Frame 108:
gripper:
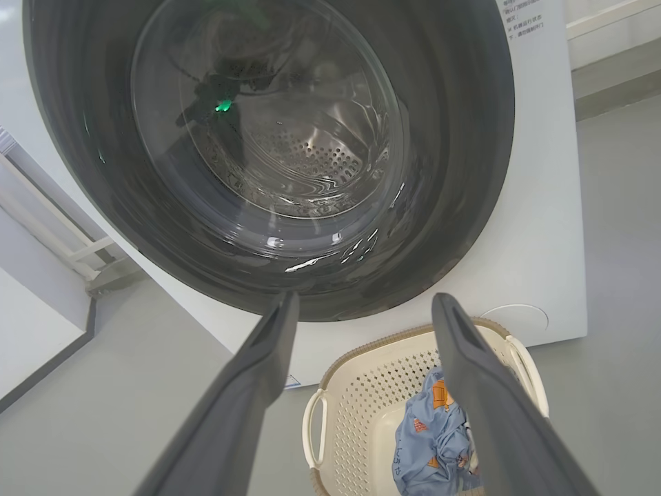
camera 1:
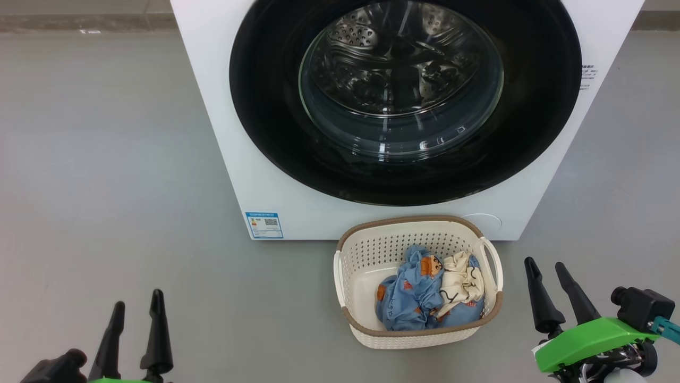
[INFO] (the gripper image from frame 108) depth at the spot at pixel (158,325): 49.4 inches.
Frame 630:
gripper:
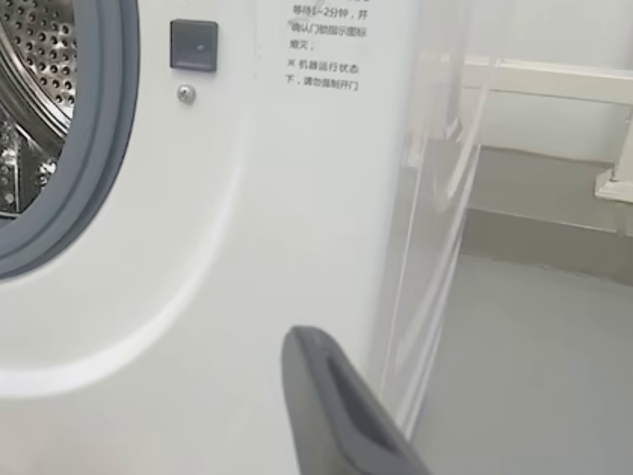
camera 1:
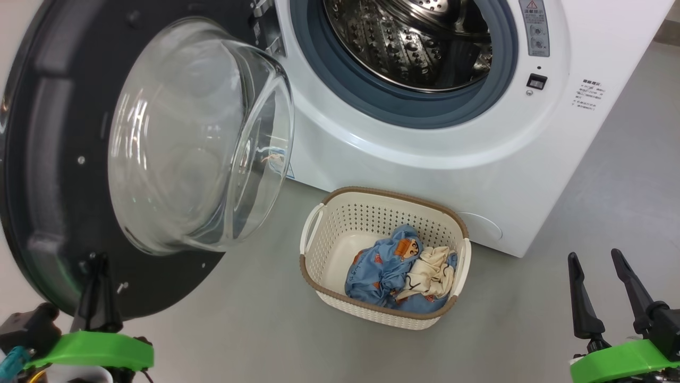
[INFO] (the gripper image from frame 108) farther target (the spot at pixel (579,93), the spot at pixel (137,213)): The spot at pixel (579,93).
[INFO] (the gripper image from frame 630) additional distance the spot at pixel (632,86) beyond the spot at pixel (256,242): 32.5 inches.
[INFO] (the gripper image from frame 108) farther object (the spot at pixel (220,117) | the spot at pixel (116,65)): The spot at pixel (220,117).
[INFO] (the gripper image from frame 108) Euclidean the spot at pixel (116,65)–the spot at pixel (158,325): 43.2 inches.
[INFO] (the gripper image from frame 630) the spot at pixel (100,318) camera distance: 16.3 inches.
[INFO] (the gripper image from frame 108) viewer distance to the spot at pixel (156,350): 44.1 inches.
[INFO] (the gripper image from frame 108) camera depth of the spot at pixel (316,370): 24.7 inches.
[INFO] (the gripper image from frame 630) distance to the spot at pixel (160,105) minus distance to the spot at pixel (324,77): 1.8 inches.
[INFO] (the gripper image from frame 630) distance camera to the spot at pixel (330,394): 3.7 inches.
